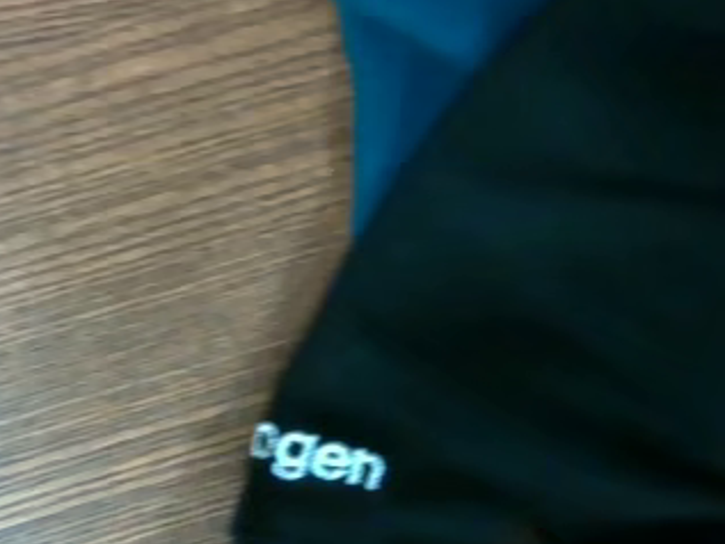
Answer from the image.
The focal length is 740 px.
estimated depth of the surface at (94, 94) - 15 cm.
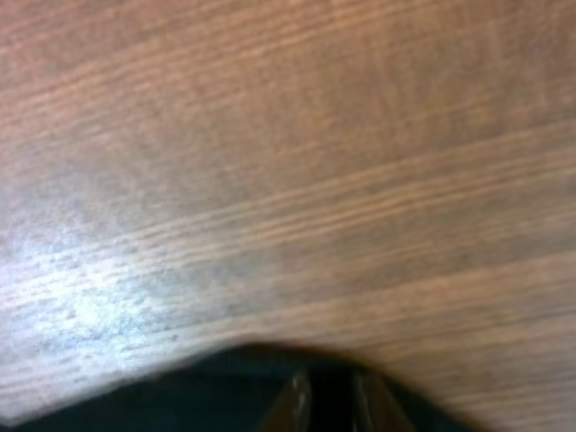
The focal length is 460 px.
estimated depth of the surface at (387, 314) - 10 cm.
